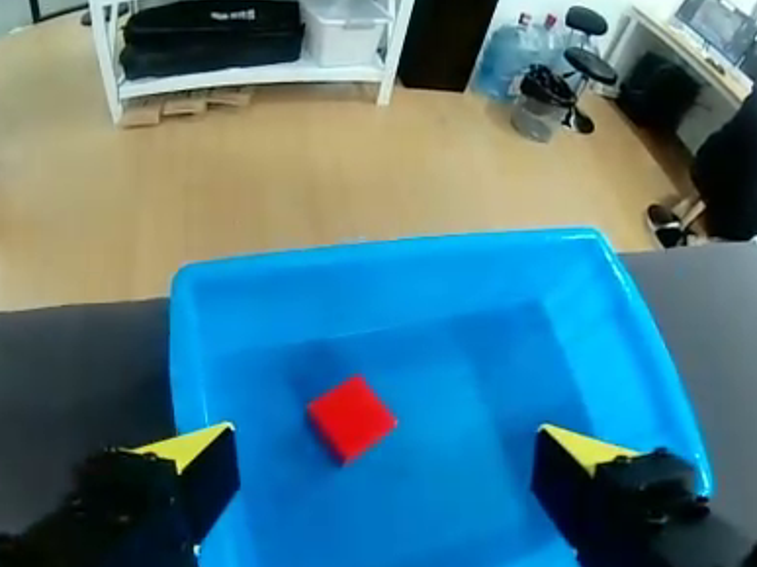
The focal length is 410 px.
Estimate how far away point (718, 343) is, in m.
0.291
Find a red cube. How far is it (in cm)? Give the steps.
Position in the image: (349, 415)
Endpoints: (328, 390), (371, 446)
Apparent size = √((371 - 328)² + (446 - 390)²) = 71 px
True size ≈ 3.1 cm
Depth = focal length · true size / apparent size = 410 · 3.1 / 71 = 17.9 cm
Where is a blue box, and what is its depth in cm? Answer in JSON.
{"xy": [601, 390], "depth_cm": 21.5}
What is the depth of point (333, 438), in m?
0.165
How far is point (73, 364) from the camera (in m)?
0.184
